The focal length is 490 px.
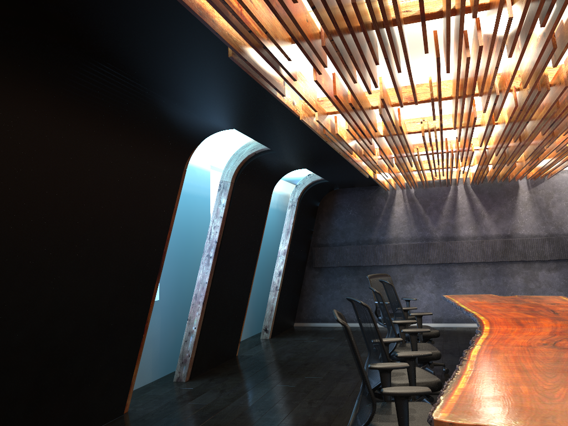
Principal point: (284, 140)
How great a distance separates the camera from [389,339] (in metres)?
4.52

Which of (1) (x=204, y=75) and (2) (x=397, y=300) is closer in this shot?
(1) (x=204, y=75)

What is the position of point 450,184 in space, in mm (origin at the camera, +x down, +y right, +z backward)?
(977, 3655, -10703)

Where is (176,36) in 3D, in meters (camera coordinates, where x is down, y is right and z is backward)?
(-0.68, -0.71, -3.21)

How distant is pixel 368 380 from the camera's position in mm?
2973

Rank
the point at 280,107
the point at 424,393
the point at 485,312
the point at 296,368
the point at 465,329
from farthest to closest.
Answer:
the point at 465,329
the point at 296,368
the point at 485,312
the point at 280,107
the point at 424,393

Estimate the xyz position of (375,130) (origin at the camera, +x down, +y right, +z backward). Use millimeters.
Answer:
(-104, 1011, -5357)

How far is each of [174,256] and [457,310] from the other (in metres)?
6.19

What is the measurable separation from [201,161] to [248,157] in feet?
6.50

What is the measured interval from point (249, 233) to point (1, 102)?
16.5ft

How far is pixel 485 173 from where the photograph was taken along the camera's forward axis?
9216 millimetres

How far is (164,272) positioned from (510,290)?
7.04 metres

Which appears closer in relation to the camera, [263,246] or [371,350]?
[371,350]

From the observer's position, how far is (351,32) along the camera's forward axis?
2.92m

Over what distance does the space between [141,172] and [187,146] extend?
73cm

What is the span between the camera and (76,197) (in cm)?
412

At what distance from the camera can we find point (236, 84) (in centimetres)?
413

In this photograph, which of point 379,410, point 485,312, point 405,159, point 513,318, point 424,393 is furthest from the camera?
point 405,159

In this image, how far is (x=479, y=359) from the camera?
3572 mm

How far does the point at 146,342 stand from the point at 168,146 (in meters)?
3.08

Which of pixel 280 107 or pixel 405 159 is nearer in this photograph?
pixel 280 107

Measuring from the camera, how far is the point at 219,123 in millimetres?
5310

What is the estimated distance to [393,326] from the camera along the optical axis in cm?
509
